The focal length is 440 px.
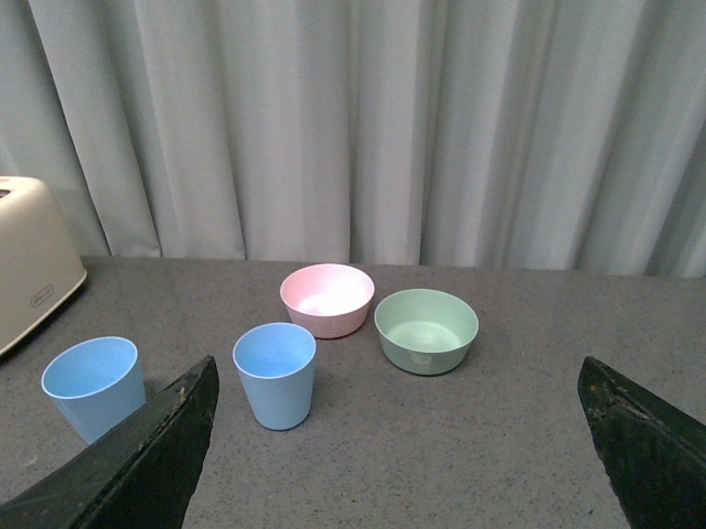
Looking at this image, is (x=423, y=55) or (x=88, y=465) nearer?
(x=88, y=465)

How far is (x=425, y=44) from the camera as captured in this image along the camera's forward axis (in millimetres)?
541

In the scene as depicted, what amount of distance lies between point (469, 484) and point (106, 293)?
540mm

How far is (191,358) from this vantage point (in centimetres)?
50.9

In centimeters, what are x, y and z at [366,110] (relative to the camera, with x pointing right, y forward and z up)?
(1.8, 60.6, 22.0)

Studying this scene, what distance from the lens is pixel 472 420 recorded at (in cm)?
43.2

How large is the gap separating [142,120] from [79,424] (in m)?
0.427

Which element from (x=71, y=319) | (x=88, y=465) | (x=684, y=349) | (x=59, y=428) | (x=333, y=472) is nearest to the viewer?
(x=88, y=465)

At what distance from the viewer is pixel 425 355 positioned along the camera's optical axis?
1.486ft

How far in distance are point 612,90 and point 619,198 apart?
177 mm

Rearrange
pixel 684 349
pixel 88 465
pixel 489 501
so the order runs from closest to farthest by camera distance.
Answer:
pixel 88 465, pixel 489 501, pixel 684 349

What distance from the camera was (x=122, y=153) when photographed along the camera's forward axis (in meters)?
0.618

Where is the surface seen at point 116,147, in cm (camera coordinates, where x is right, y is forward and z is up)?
(-33.1, 60.9, 17.2)

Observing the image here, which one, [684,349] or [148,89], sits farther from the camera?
[148,89]

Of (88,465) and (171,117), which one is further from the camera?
(171,117)

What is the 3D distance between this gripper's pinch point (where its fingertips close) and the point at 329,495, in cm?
31.4

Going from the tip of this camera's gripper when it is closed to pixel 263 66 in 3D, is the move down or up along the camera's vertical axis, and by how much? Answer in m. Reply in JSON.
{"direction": "up", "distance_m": 0.283}

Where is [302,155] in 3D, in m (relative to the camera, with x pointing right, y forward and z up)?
(-0.071, 0.610, 0.158)

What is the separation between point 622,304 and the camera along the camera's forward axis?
604mm

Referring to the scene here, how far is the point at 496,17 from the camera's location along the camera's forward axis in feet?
1.760

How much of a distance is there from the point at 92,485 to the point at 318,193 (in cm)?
59.4

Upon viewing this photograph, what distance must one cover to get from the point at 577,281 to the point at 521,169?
7.43 inches

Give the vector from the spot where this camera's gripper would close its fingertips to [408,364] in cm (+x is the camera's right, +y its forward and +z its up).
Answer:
(5.1, 37.2, -7.9)

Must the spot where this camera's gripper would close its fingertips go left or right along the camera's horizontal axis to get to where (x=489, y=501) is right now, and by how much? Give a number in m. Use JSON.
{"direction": "right", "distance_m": 0.104}

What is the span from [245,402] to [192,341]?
13.1cm

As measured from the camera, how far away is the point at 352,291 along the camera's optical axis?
1.964ft

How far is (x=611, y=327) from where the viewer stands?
56.0cm
